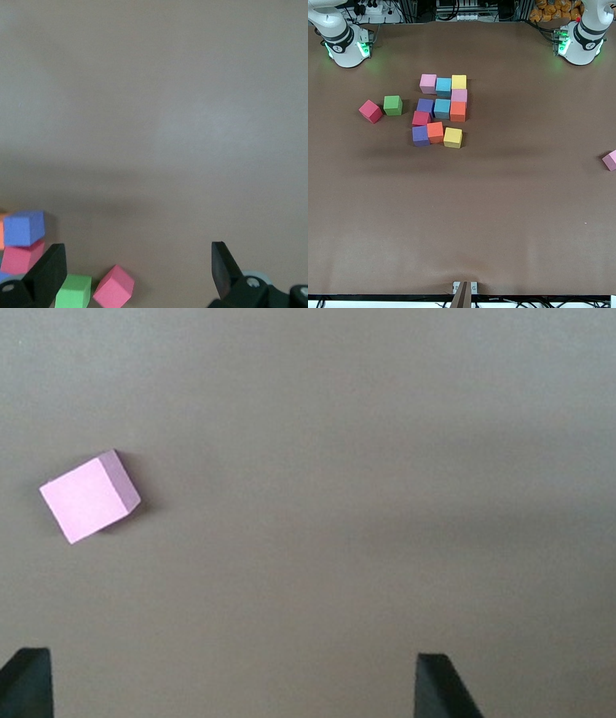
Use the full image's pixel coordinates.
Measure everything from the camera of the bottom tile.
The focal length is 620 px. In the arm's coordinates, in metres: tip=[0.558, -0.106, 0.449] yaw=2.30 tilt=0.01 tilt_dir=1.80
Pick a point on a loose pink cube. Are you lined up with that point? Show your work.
Loose pink cube: pixel (89, 497)
Spot straight below the gripper: (261, 472)
Gap right in the picture ≈ -0.154 m
Gap up in the picture ≈ -0.012 m
Picture right, in the arm's axes = (cos(yaw), sin(yaw)) = (cos(2.30), sin(2.30)) = (-0.666, 0.746)
Picture up, in the arm's axes = (-sin(yaw), cos(yaw)) = (-0.746, -0.666)
Move = gap right × picture right + gap up × picture up = -0.154 × (-0.666, 0.746) + (-0.012) × (-0.746, -0.666) = (0.112, -0.107) m
Target = tip + move = (0.558, -0.106) + (0.112, -0.107) = (0.670, -0.213) m
Distance to move = √(0.112² + (-0.107)²) = 0.155 m
Lined up (within 0.02 m)? 0.155 ≥ 0.02, so no
